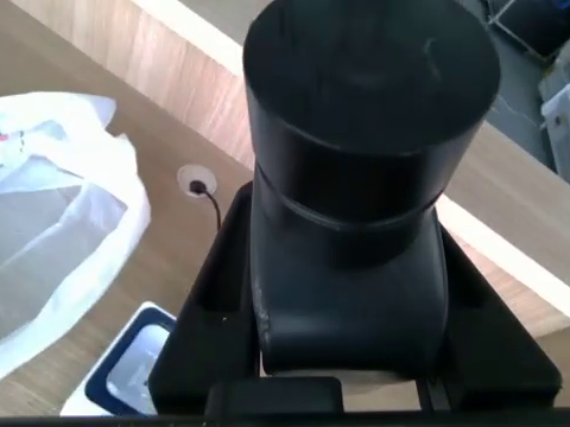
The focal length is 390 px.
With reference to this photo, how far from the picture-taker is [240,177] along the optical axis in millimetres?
537

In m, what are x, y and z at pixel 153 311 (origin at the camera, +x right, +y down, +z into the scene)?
(-0.116, 0.086, 0.339)

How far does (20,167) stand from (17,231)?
6.9 cm

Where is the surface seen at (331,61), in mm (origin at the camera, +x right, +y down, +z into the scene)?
(6, -20, 51)

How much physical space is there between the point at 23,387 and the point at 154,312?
0.121 metres

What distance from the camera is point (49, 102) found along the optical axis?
0.326 meters

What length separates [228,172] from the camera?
1.750 ft

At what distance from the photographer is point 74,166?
39.5 cm

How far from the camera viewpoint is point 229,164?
54.2 centimetres

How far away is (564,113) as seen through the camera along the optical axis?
2749mm

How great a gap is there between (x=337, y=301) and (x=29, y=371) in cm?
36.1

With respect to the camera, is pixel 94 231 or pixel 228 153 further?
pixel 228 153

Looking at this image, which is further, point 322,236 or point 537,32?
point 537,32

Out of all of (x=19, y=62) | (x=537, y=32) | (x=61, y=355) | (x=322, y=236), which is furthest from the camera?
(x=537, y=32)

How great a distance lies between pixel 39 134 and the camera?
1.210ft

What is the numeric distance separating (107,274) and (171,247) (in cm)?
12.1

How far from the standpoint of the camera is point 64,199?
1.287 ft

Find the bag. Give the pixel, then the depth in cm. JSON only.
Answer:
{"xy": [6, 225], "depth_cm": 36.9}
